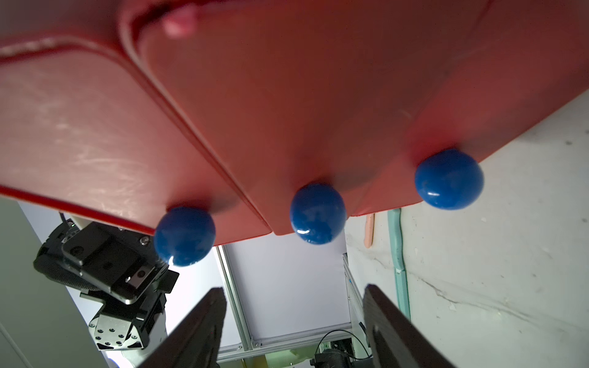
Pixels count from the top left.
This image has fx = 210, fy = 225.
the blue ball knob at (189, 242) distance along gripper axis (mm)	15
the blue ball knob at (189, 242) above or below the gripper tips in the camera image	above
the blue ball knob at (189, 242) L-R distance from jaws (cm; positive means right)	-5
